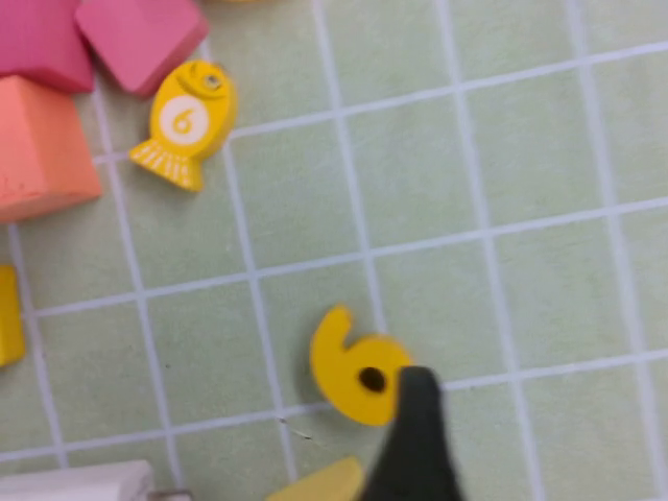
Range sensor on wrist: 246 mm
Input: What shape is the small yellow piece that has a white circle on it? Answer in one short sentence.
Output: It is shaped like a fish.
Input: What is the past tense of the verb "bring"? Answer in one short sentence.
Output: The past tense of "bring" is "brought".
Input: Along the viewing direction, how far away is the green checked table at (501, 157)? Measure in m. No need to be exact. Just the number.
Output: 0.20
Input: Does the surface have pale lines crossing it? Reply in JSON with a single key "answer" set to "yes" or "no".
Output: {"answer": "yes"}
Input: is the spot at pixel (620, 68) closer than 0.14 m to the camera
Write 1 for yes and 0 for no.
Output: 0
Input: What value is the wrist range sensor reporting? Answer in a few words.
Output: 246 mm
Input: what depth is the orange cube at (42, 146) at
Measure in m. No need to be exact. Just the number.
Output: 0.18
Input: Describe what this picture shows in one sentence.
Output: Small colourful toy pieces and blocks lie on a pale green surface with a grid pattern, with a blurry dark object at the bottom.
